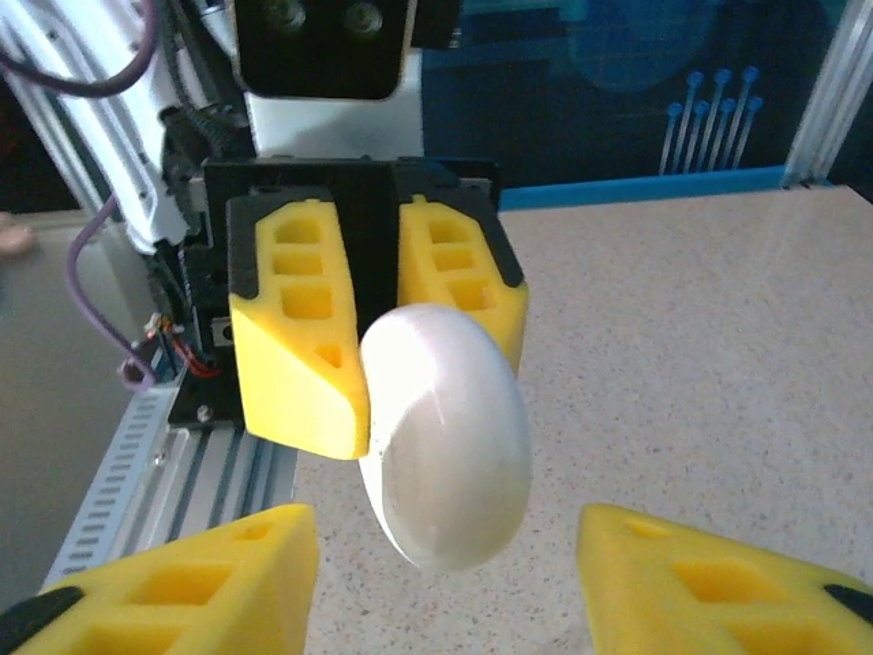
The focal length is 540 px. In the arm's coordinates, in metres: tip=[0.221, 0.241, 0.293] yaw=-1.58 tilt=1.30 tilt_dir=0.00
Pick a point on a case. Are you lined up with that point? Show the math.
Case: at (444, 437)
Where the gripper would land, going straight down: (446, 531)
Offset right in the picture ~ 0.001 m
Offset up in the picture ~ 0.004 m
Picture right, in the arm's axes = (cos(yaw), sin(yaw)) = (cos(-1.58), sin(-1.58)) = (-0.009, -1.000)
Picture up, in the arm's axes = (-sin(yaw), cos(yaw)) = (1.000, -0.009)
Move = offset right * picture right + offset up * picture up = 0.001 * (-0.009, -1.000) + 0.004 * (1.000, -0.009) = (0.004, -0.001) m
Goal = tip + move = (0.221, 0.241) + (0.004, -0.001) = (0.225, 0.240) m
Distance to move = sqrt(0.004**2 + (-0.001)**2) = 0.004 m
Lined up (within 0.02 m)? 0.004 < 0.02, so yes
